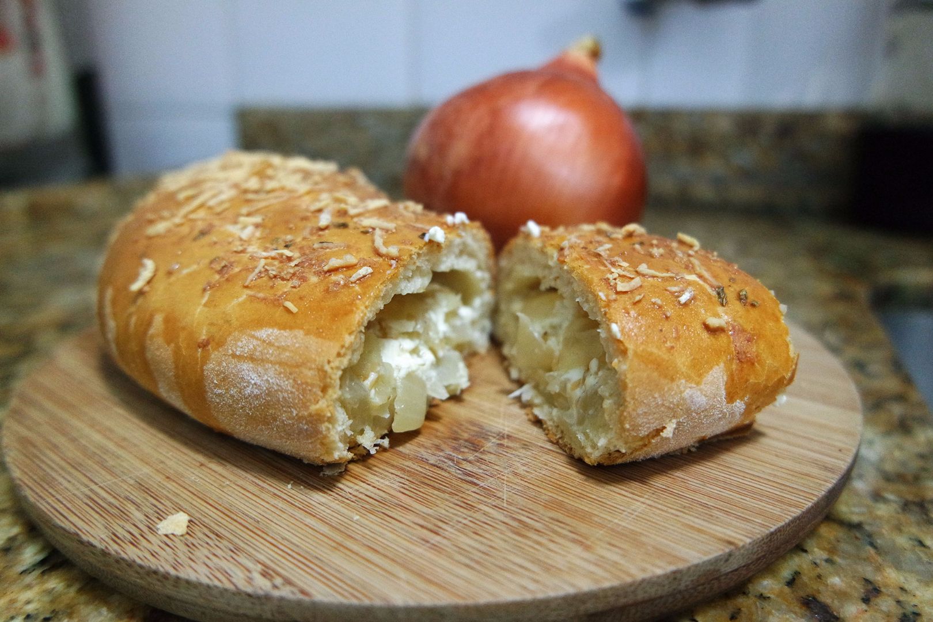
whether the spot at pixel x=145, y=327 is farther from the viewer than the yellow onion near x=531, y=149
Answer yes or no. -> No.
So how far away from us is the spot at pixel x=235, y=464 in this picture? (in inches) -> 8.4 in.
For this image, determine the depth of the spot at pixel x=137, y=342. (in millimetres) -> 228 mm.
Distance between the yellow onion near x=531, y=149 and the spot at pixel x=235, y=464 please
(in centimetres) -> 14.2 cm.
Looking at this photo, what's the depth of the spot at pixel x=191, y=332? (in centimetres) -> 21.5 cm.
